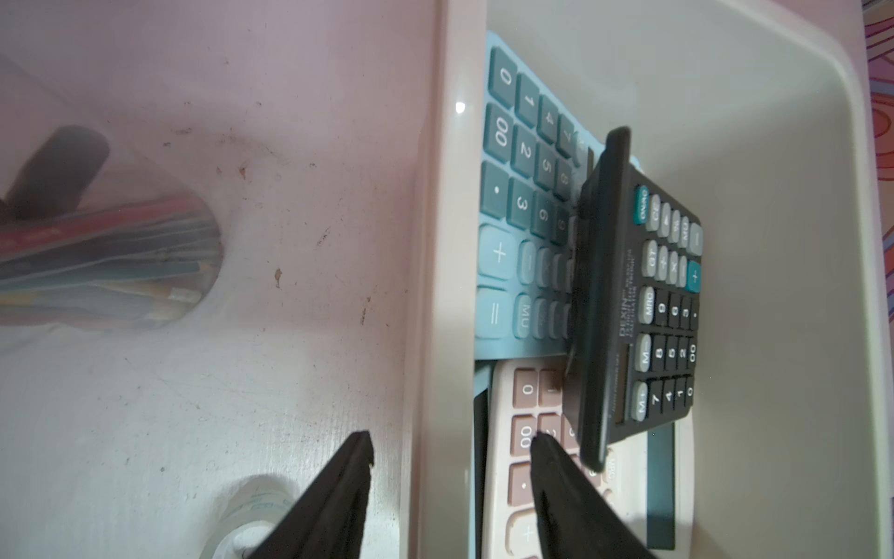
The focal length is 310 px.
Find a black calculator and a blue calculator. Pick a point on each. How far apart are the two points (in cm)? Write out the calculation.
Black calculator: pixel (628, 392), depth ≈ 14.1 cm
Blue calculator: pixel (541, 152), depth ≈ 13.8 cm
Offset across the image ≈ 10.8 cm
Depth offset = 14.1 - 13.8 = 0.3 cm
Distance = √(offset across the image² + depth offset²) = √(10.8² + 0.3²) = 10.8 cm
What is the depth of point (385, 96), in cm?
22.1
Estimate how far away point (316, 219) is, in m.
0.20
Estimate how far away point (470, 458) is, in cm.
7.8
